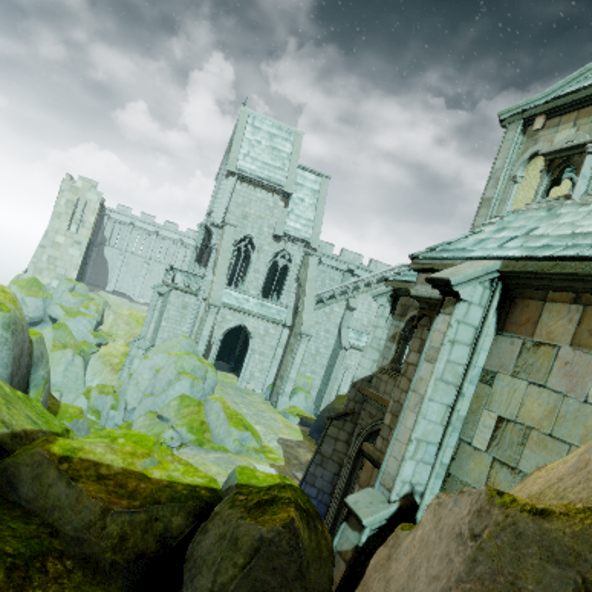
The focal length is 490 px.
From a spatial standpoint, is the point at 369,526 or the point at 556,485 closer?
the point at 556,485

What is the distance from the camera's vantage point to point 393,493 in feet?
27.8

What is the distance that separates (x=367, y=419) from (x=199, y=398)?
1426 centimetres

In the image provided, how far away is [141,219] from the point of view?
73072mm

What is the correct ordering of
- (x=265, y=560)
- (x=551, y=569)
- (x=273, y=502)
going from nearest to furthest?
(x=551, y=569) → (x=265, y=560) → (x=273, y=502)

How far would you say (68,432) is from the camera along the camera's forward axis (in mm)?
7866

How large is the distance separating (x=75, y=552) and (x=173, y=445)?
1560 centimetres

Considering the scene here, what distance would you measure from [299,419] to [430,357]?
24.5 m

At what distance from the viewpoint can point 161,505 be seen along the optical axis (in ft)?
18.2

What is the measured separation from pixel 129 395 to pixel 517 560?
3048 centimetres

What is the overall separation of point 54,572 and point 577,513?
181 inches

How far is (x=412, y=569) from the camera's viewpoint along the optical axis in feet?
13.7

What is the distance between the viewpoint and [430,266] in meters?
10.5

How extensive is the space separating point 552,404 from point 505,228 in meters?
3.87

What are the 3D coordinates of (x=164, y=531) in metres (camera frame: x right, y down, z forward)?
(-1.54, 2.73, 5.41)

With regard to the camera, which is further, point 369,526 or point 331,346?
point 331,346

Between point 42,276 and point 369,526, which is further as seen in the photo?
point 42,276

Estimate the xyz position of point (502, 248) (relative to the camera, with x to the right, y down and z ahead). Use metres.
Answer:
(3.44, -0.79, 9.04)

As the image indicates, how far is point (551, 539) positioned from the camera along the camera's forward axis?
325 cm

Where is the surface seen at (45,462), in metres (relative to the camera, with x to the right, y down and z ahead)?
(-3.07, 2.04, 5.52)

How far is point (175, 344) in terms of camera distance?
104 ft

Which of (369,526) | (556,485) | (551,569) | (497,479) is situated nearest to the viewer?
(551,569)

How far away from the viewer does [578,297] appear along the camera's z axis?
759cm
